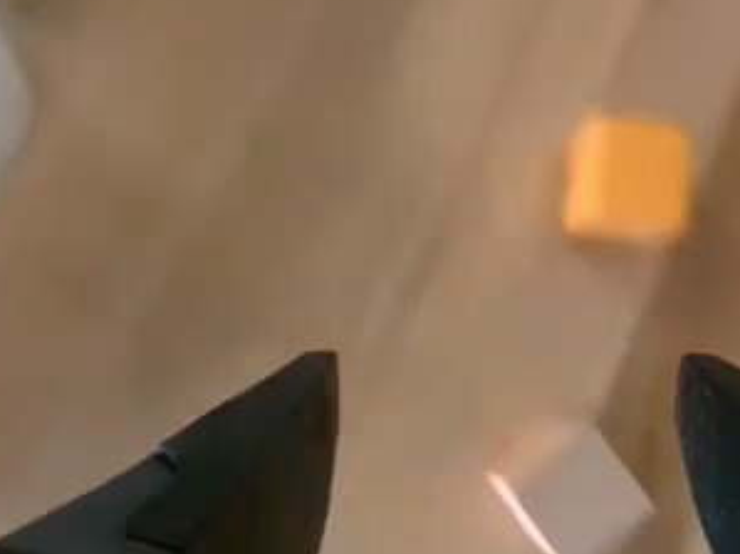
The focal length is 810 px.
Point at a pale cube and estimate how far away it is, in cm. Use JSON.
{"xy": [572, 500], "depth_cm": 21.0}
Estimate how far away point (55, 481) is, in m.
0.217
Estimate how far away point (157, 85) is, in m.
0.239
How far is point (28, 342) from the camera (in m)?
0.222
